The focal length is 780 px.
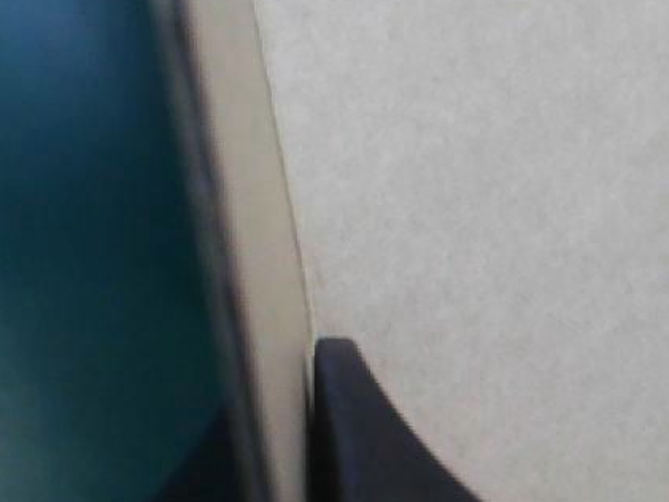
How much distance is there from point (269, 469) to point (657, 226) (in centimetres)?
15.9

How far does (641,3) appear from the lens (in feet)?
0.66

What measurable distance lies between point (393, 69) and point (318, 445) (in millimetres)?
110

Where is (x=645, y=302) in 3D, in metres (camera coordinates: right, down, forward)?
(0.081, 0.013, 0.213)

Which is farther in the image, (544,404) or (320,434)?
(544,404)

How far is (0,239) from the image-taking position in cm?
17.1

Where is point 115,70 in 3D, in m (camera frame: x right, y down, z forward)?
(-0.048, -0.040, 0.168)

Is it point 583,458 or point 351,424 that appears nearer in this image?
point 351,424

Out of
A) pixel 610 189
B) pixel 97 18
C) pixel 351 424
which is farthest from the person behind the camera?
pixel 610 189

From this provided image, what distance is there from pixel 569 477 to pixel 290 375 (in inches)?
5.42

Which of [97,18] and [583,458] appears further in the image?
[583,458]

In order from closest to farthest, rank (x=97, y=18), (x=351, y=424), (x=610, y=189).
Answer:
(x=351, y=424) < (x=97, y=18) < (x=610, y=189)

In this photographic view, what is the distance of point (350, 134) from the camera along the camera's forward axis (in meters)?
0.19

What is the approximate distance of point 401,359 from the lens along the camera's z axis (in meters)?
0.20

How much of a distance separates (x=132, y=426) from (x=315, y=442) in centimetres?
9.0

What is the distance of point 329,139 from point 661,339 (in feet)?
0.34

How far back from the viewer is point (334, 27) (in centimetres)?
18.3

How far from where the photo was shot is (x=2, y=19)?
0.16 m

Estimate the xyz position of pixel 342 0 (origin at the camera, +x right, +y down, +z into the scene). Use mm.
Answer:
(2, -59, 182)

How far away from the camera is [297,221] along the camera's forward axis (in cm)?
18.9

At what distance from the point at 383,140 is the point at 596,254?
64 mm

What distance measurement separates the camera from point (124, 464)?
0.617 ft

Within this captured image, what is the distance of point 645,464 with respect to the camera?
221 mm
